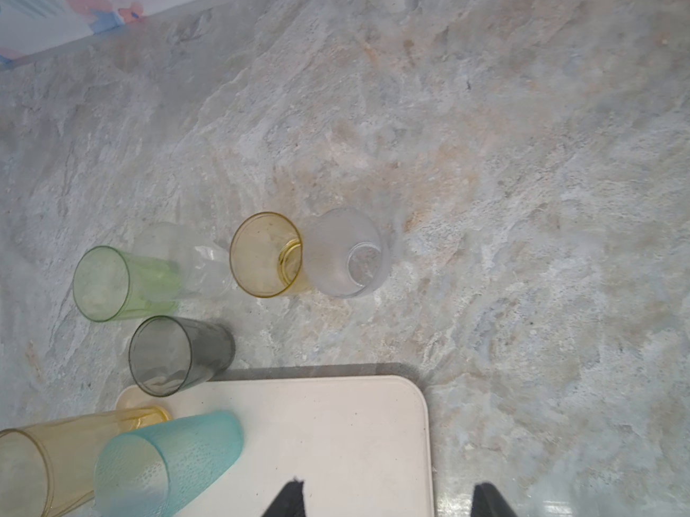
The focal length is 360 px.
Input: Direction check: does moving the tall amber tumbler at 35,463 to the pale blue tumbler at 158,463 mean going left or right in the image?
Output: right
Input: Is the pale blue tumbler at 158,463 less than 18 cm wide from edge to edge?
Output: yes
